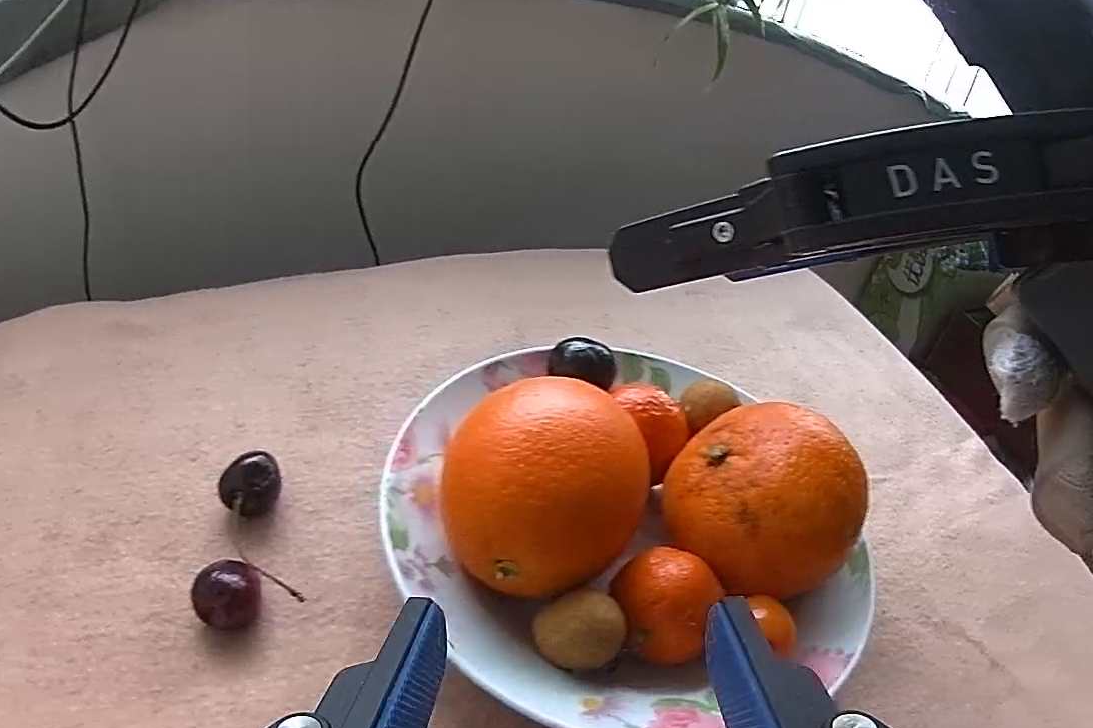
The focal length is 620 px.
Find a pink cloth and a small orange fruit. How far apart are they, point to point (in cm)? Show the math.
Pink cloth: pixel (85, 468), depth ≈ 19.7 cm
Small orange fruit: pixel (664, 590), depth ≈ 17.9 cm
Offset across the image ≈ 23.3 cm
Depth offset = 19.7 − 17.9 = 1.8 cm
Distance = √(offset across the image² + depth offset²) = √(23.3² + 1.8²) = 23.4 cm
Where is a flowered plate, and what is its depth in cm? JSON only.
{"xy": [636, 707], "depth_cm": 16.6}
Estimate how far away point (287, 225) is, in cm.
41.7
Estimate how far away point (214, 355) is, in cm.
26.1
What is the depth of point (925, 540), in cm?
27.3
